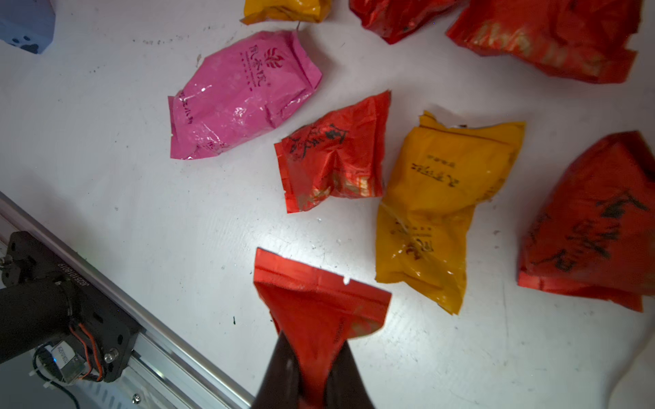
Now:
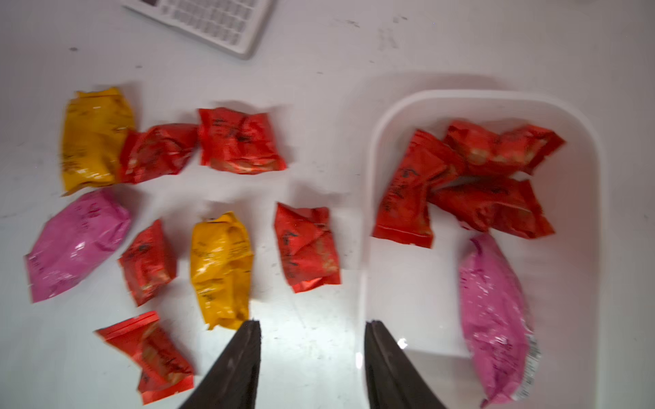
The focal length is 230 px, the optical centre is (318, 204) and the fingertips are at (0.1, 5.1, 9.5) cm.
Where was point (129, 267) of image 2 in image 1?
[305, 157]
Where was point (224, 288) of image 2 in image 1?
[444, 239]
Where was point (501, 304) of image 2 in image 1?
out of view
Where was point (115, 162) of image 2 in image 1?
out of view
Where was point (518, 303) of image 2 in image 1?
out of view
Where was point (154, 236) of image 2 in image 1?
[362, 121]
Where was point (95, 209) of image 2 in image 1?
[277, 57]
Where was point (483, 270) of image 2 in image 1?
out of view
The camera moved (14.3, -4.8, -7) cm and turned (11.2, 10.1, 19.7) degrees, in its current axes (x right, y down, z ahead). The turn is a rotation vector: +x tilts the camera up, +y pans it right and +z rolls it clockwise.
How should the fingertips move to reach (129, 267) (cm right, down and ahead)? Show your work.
Match in image 1: (305, 157)
Lens distortion: small
With the camera's turn undone = (305, 157) rotated by (-11.2, -10.1, -19.7) degrees = (257, 215)
Parallax in x = 257 - 129 = 128 px
Pixels from centre = 257 - 318 = -61 px
Depth = (focal length * move right - pixels from centre * move ahead) / parallax = (230 * 14.3 - (-61) * (-7)) / 128 = (3289 - 427) / 128 = 2862 / 128 = 22.4 cm
Right of the camera ~ -18.5 cm
Down from the camera ~ 5.7 cm
From the fingertips = (right, down, depth) - fingertips = (-18.5, 5.7, 22.4) - (0.1, 5.1, 9.5) = (-18.6, 0.6, 12.9) cm
Between the fingers? no
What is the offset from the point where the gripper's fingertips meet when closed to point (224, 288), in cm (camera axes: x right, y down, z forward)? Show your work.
Match in image 1: (444, 239)
Lens distortion: small
With the camera's turn undone = (444, 239) rotated by (-11.2, -10.1, -19.7) degrees = (410, 245)
Parallax in x = 410 - 224 = 186 px
Pixels from centre = 410 - 318 = 92 px
Depth = (focal length * move right - pixels from centre * move ahead) / parallax = (230 * 14.3 - 92 * (-7)) / 186 = (3289 - (-644)) / 186 = 3933 / 186 = 21.1 cm
Right of the camera ~ -8.6 cm
Down from the camera ~ 7.2 cm
From the fingertips = (right, down, depth) - fingertips = (-8.6, 7.2, 21.1) - (0.1, 5.1, 9.5) = (-8.7, 2.1, 11.6) cm
Between the fingers? no
